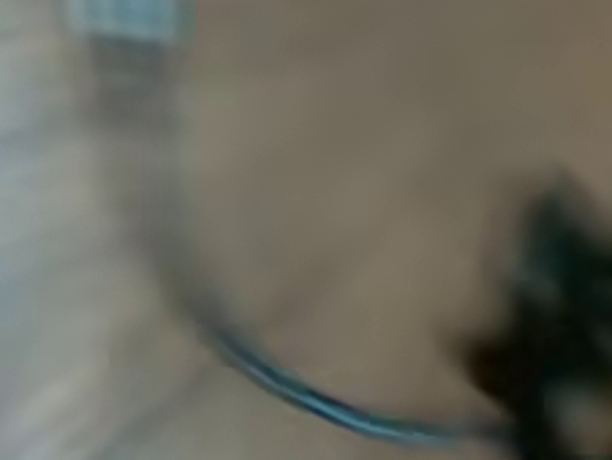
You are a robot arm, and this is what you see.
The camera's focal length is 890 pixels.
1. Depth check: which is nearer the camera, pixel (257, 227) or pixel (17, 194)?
pixel (17, 194)
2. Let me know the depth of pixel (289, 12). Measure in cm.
39.4 cm
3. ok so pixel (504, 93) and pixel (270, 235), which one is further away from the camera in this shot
pixel (504, 93)
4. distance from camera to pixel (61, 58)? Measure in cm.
33.7 cm
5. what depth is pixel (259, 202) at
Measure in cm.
38.1 cm
